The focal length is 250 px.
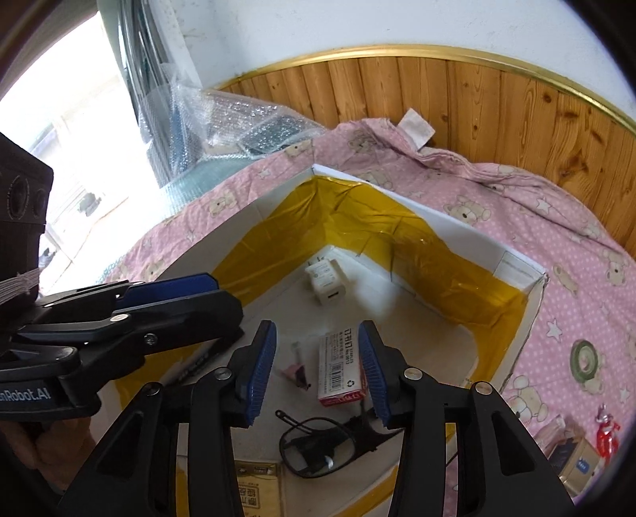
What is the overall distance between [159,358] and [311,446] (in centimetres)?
17.3

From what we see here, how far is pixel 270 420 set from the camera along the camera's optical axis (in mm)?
193

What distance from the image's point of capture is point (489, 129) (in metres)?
0.266

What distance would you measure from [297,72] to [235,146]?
0.283m

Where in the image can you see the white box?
(521, 263)

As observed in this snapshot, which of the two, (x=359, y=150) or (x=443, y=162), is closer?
(x=443, y=162)

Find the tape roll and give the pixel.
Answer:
(583, 357)

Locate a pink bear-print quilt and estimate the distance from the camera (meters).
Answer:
(517,207), 0.266 meters

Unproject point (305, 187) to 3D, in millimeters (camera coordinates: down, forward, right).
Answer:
(-76, 236, -10)

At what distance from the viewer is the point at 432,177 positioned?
0.357 metres

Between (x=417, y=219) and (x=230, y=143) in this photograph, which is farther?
(x=230, y=143)

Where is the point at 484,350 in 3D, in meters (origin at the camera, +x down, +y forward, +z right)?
(0.076, 0.164, 0.147)

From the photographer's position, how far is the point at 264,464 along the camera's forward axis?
147 mm

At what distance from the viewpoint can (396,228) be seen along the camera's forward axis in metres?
0.200

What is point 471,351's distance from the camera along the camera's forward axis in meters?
0.189

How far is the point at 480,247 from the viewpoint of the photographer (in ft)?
0.461

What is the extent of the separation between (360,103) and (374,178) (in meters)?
0.198

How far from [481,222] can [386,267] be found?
160mm

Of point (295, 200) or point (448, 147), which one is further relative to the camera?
point (448, 147)

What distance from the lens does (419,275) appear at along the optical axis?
217mm
